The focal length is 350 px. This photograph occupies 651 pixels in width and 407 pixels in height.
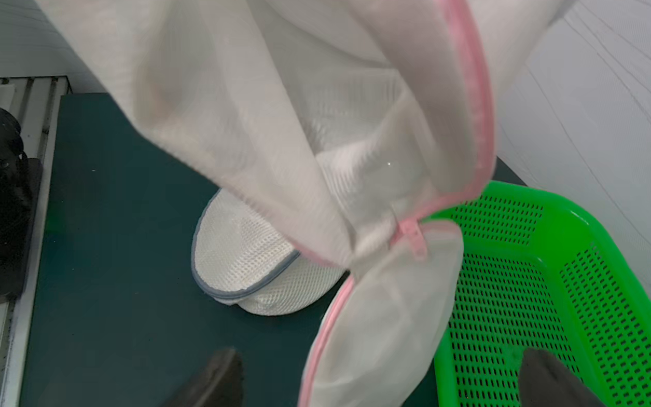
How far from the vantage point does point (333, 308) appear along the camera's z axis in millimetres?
182

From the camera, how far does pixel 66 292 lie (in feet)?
1.375

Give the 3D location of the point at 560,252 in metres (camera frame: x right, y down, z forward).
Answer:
(0.347, 0.067, 0.477)

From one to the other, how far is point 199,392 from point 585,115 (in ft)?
2.161

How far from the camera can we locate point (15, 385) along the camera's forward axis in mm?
363

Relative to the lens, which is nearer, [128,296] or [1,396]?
[1,396]

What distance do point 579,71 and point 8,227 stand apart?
0.798 m

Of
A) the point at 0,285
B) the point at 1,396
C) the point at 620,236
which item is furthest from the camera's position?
the point at 620,236

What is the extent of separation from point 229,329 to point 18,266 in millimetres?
223

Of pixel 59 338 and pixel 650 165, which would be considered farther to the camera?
pixel 650 165

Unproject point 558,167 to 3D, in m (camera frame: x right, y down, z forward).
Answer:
(0.429, -0.061, 0.584)

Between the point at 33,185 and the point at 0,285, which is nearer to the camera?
the point at 0,285

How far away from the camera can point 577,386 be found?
74 mm

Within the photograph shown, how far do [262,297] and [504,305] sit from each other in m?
0.314

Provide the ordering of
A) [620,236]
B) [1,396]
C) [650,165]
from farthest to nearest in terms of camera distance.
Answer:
[620,236], [650,165], [1,396]

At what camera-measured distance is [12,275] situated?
41.2 cm

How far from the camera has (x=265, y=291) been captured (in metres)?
0.394

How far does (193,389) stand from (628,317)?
49.3cm

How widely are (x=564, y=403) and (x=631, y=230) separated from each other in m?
0.613

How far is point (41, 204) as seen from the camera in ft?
1.588

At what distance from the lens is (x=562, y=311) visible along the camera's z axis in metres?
0.459

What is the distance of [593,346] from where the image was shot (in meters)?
0.419

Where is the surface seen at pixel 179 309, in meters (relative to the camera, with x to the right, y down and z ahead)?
(-0.154, 0.105, 0.417)
